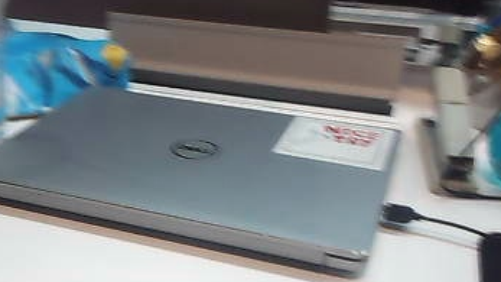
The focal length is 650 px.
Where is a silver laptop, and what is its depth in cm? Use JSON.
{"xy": [251, 180], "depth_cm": 51.4}
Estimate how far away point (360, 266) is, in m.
0.43
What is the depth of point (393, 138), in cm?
58.8
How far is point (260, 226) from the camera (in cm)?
45.3
